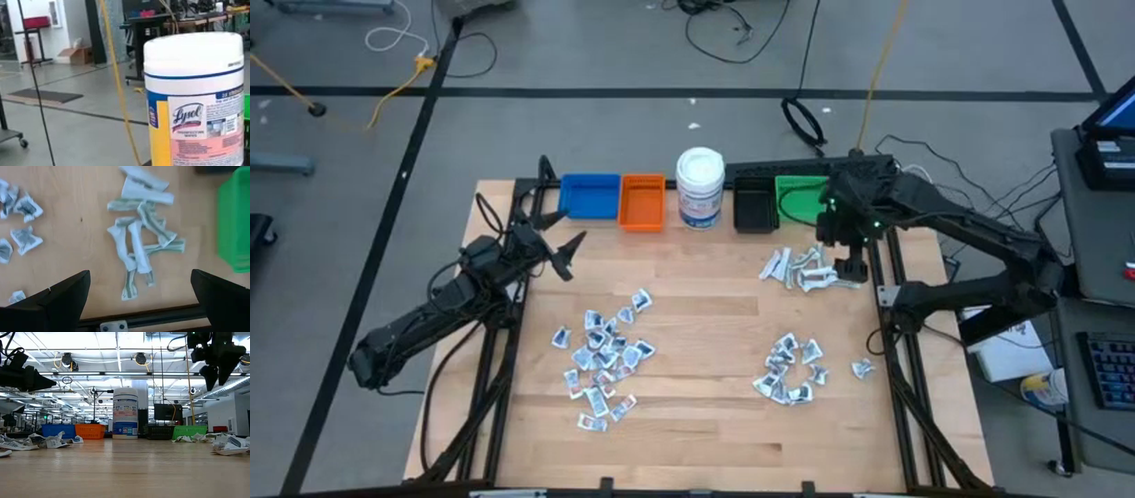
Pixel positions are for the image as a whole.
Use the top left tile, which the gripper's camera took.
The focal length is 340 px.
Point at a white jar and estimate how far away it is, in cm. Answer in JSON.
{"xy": [193, 122], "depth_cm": 33.7}
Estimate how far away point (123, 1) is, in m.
4.727
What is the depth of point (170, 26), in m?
4.118
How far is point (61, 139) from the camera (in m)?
2.806
